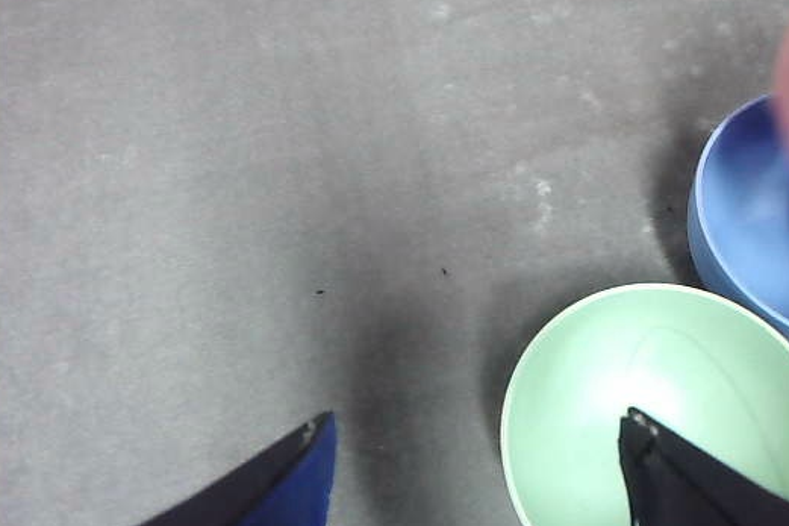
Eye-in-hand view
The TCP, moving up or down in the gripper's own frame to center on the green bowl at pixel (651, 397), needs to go 0.112m down.
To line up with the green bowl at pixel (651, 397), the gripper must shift right.
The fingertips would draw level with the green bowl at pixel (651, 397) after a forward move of 0.214m.
